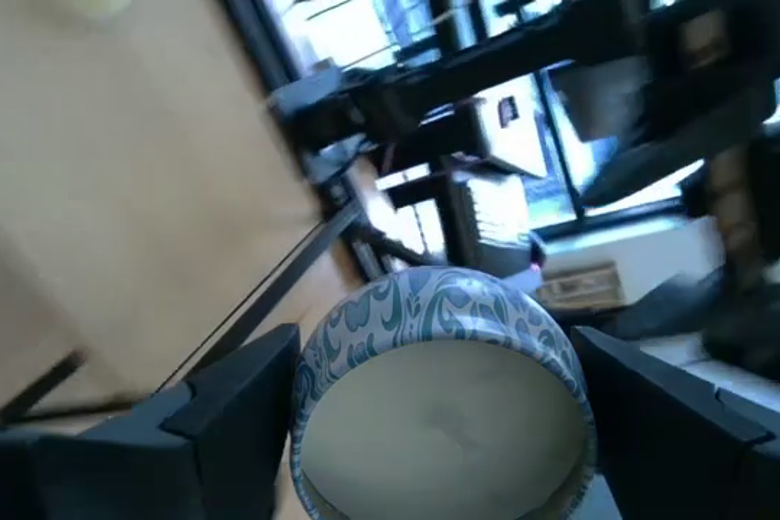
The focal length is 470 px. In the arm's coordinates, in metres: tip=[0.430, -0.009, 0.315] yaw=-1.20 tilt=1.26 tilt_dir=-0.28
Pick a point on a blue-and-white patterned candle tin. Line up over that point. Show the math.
Blue-and-white patterned candle tin: at (438, 390)
Going straight down, the gripper lands at: (31, 415)
Gap right in the image: about -0.008 m, ignoring height (the point only appears right of the landing spot because of the viewpoint)
Gap up in the image: about -0.013 m, ignoring height (the point only appears above the landing spot because of the viewpoint)
Image right, in the arm's axes = (cos(yaw), sin(yaw)) = (cos(-1.20), sin(-1.20)) = (0.362, -0.932)
Image up, in the arm's axes = (-sin(yaw), cos(yaw)) = (0.932, 0.362)
Move = gap right * image right + gap up * image up = -0.008 * (0.362, -0.932) + (-0.013) * (0.932, 0.362) = (-0.015, 0.003) m
Target = tip + move = (0.430, -0.009) + (-0.015, 0.003) = (0.415, -0.006) m
Distance to move = sqrt((-0.015)^2 + 0.003^2) = 0.015 m
Lined up before moving (within 0.02 m)? 0.015 < 0.02, so yes
